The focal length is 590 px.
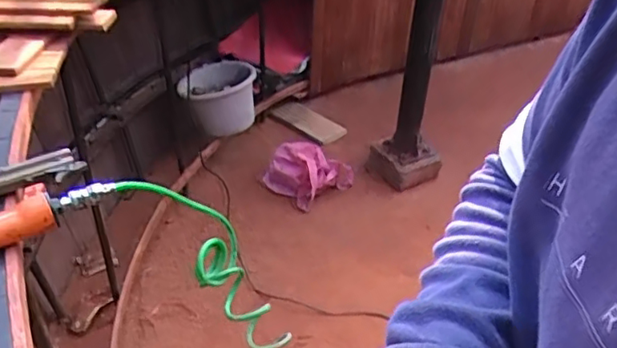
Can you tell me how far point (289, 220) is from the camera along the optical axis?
5.972ft

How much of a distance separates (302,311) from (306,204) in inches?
15.27

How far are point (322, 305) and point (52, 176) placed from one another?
107.7 centimetres

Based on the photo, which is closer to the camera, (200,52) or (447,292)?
(447,292)

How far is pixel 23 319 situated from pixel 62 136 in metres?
1.112

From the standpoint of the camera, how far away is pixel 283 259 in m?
1.728

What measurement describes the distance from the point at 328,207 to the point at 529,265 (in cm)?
159.6

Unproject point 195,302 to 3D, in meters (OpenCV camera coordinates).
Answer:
(-0.310, 0.354, 1.619)

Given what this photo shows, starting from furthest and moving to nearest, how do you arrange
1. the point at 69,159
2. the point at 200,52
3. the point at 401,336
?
the point at 200,52, the point at 69,159, the point at 401,336

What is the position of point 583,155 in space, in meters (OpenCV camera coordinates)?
(0.120, -0.008, 0.256)

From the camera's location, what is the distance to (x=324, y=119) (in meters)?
2.166

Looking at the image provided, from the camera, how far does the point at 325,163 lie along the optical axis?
1.931 meters

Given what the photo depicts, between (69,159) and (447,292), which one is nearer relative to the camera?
(447,292)

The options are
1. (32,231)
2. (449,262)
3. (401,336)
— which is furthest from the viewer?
(32,231)

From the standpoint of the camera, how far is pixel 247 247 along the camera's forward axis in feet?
5.703

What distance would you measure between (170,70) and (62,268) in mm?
741

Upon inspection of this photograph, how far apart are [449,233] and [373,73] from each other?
2032 mm

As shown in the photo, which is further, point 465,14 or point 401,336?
point 465,14

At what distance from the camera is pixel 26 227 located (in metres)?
0.624

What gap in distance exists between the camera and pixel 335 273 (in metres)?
1.707

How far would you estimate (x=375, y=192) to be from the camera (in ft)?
6.582

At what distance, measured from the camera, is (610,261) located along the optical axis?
228mm

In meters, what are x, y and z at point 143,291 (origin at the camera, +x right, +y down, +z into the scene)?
(-0.452, 0.322, 1.613)
